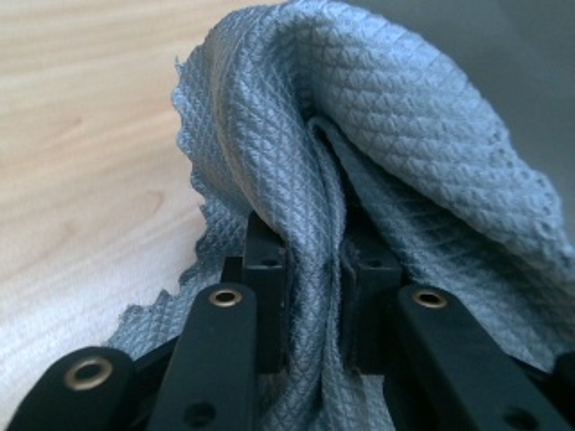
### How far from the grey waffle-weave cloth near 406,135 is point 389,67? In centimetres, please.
roughly 1.4 centimetres

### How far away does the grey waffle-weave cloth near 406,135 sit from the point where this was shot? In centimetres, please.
roughly 7.9 centimetres

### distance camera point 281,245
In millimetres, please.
roughly 85 millimetres

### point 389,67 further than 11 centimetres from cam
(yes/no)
no

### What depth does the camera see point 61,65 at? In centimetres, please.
roughly 21.6 centimetres

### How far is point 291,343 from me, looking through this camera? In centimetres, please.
roughly 8.4 centimetres

